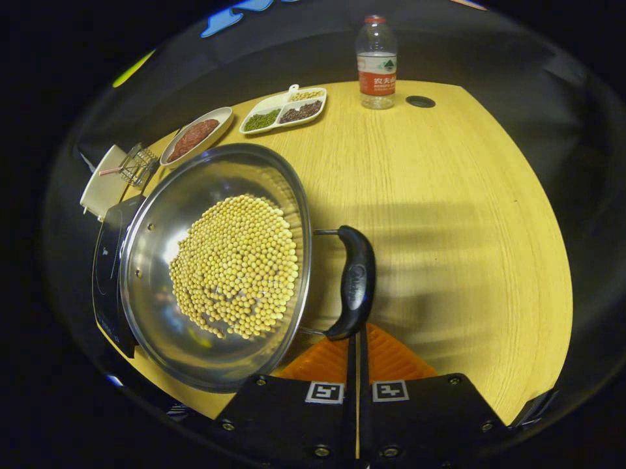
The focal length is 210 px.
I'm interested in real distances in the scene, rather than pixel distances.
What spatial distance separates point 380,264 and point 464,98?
0.454 meters

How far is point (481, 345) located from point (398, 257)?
0.130 metres

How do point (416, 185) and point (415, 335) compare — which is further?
point (416, 185)

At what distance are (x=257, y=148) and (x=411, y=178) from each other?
0.573 feet

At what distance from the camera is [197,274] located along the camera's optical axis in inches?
8.75

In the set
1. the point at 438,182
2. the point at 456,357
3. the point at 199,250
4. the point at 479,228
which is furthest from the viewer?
the point at 199,250

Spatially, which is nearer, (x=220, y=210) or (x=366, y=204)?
(x=366, y=204)

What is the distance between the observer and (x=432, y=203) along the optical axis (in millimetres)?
191

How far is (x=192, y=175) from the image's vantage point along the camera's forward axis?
23.9 cm

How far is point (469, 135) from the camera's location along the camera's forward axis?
216mm

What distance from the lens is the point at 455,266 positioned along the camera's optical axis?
0.158 m

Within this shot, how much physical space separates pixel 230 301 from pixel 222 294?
15mm

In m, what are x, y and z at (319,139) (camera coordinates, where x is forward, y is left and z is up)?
(0.282, -0.003, 0.161)

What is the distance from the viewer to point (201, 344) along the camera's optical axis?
0.177 meters

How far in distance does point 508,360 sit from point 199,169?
43.3 centimetres

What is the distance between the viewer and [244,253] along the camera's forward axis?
21.5 centimetres

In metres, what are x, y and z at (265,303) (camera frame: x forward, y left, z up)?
(0.185, 0.048, -0.072)

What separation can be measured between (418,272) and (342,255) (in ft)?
0.241

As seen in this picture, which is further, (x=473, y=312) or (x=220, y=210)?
(x=220, y=210)

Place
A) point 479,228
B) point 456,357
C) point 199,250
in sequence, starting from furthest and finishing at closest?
1. point 199,250
2. point 479,228
3. point 456,357

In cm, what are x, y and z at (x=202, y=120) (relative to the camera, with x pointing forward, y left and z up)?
(43.0, 32.3, 34.6)

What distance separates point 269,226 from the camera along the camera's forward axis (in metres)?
0.218

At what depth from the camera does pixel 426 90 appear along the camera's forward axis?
29.5 centimetres
